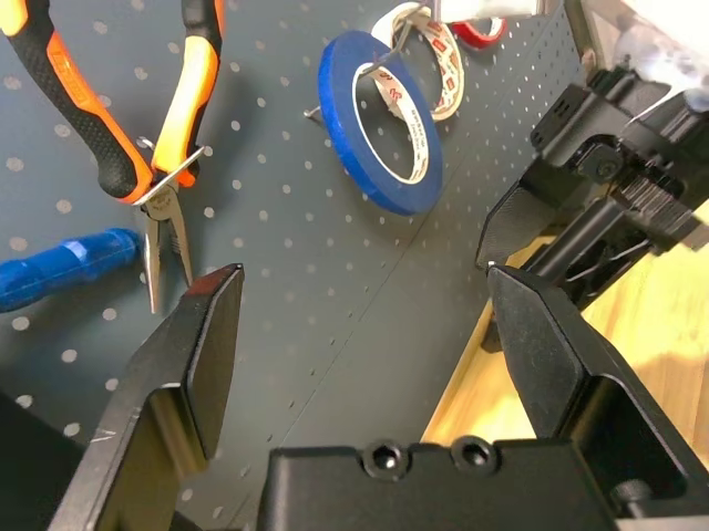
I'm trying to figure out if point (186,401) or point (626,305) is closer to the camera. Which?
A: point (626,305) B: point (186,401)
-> B: point (186,401)
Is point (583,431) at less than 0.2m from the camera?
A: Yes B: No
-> A: Yes
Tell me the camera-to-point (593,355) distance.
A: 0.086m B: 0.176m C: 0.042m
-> A: 0.086m
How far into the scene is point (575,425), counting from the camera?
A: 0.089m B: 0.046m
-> A: 0.089m
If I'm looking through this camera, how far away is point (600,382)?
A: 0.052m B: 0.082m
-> B: 0.082m
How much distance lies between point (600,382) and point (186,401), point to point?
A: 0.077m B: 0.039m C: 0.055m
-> A: 0.077m
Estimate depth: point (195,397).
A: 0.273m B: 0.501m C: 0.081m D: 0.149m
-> C: 0.081m
